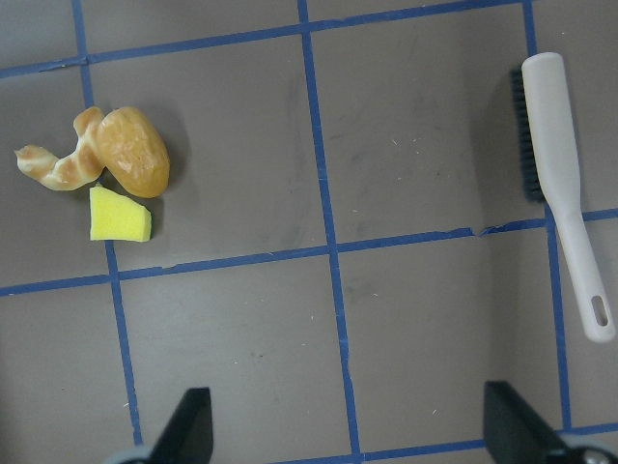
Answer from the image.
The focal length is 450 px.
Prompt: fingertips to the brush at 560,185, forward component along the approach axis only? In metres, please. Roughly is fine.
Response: About 0.28 metres.

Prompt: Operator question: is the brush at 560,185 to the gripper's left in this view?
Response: No.

